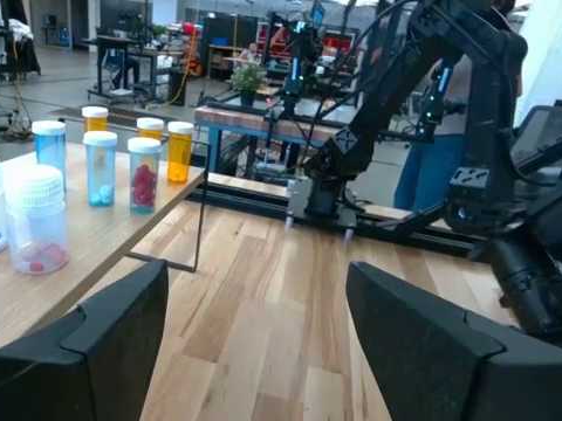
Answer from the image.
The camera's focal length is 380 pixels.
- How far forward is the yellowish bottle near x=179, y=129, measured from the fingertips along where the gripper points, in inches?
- 11.7 inches ahead.
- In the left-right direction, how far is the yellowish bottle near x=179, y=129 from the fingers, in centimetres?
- 6.4 centimetres left, approximately.
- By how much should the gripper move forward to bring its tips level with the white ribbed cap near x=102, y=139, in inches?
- 8.7 inches or so.
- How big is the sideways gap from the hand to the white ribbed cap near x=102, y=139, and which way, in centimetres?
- Looks like 11.8 centimetres left.
